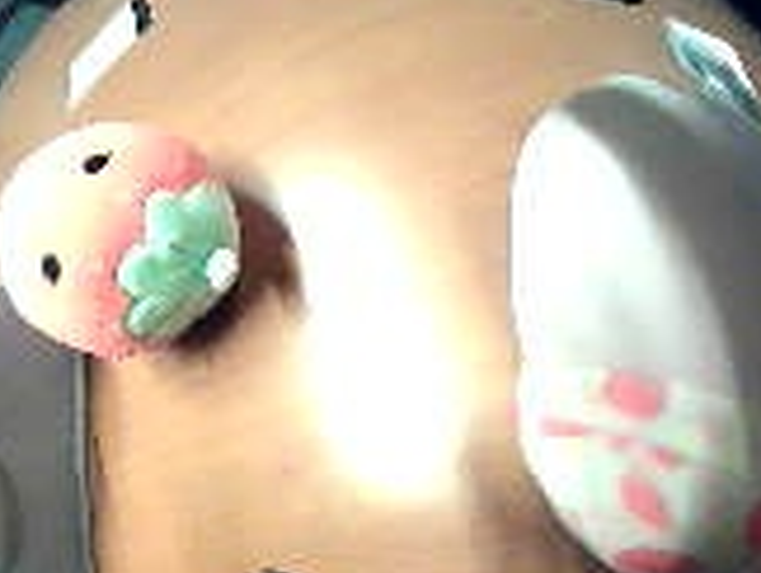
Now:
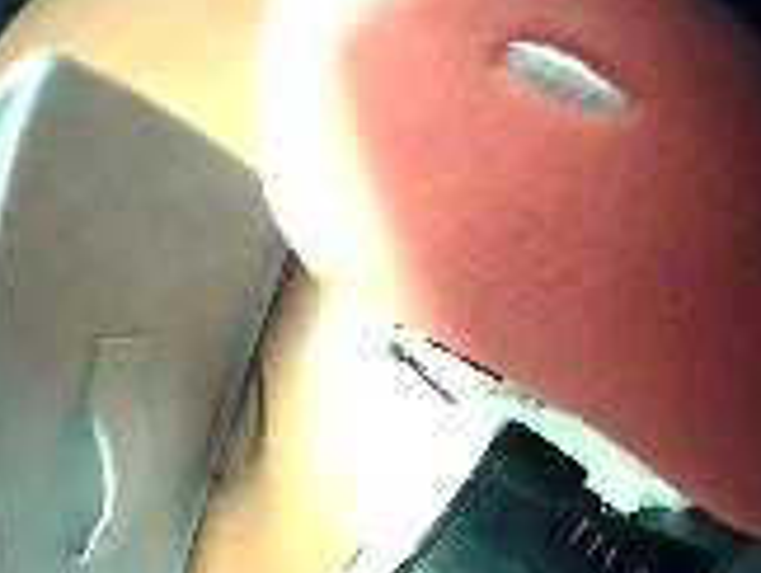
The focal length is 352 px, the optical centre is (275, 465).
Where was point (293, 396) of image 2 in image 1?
[116, 433]
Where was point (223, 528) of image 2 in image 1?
[113, 564]
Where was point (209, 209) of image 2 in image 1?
[4, 324]
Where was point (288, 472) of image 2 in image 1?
[130, 494]
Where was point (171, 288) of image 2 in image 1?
out of view
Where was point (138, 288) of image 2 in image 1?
out of view
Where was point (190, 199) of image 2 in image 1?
out of view
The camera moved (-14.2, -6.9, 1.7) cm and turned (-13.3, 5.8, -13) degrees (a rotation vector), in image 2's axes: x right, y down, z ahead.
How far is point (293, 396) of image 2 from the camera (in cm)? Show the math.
Match in image 1: (116, 433)
Lens distortion: too large to triangulate
Depth by eye ≈ 21.1 cm
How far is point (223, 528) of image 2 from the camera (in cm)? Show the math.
Match in image 1: (113, 564)
Lens distortion: too large to triangulate
Depth by eye ≈ 26.8 cm
